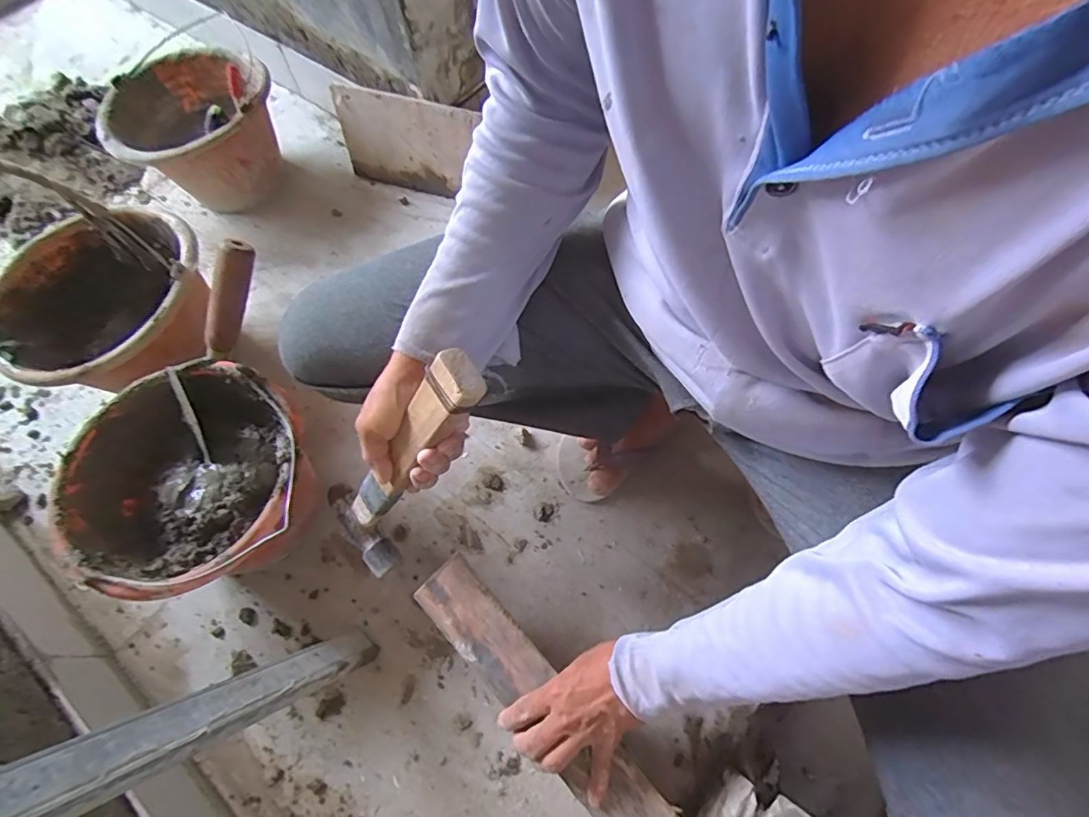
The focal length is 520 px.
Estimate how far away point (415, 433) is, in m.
0.44
